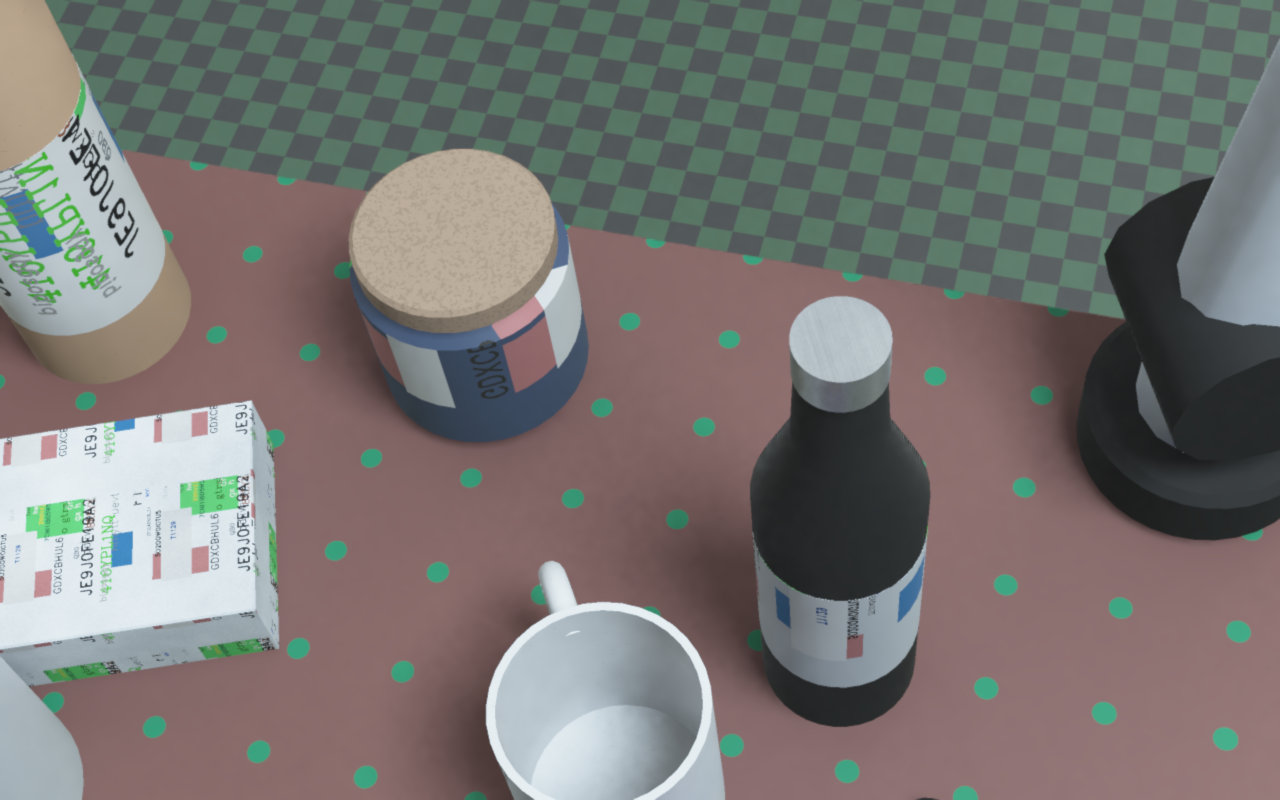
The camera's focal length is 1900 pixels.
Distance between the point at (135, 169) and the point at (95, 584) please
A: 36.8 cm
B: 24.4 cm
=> B: 24.4 cm
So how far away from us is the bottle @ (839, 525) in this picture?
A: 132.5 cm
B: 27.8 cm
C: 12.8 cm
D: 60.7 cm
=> D: 60.7 cm
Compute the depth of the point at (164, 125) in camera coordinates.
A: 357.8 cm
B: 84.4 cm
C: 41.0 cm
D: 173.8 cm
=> D: 173.8 cm
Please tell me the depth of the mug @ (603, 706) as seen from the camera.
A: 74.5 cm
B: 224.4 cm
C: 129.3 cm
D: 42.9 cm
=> A: 74.5 cm
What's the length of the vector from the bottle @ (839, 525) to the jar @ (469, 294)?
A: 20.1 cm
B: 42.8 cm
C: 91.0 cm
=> A: 20.1 cm
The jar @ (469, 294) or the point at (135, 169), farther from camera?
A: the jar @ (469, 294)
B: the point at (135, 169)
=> B: the point at (135, 169)
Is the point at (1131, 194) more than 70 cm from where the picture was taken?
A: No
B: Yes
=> B: Yes
